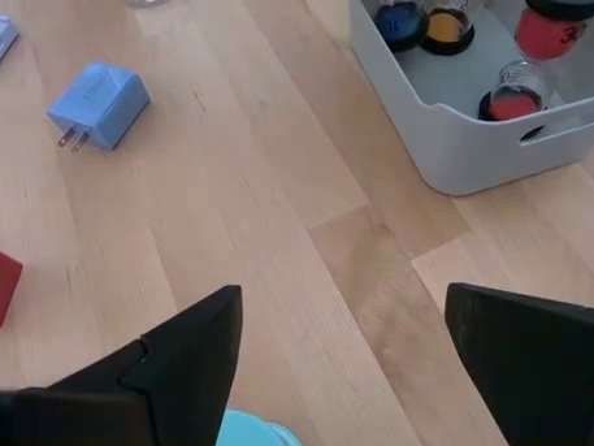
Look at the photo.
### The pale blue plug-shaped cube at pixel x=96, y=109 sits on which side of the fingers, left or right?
left

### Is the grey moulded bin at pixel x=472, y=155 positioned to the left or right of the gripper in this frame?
right

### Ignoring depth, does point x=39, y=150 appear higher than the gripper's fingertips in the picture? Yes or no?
yes

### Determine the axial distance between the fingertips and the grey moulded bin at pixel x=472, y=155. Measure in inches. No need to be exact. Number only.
6

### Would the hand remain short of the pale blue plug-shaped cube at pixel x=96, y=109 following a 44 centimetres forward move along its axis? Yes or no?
no

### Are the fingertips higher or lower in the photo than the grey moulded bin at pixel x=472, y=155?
lower

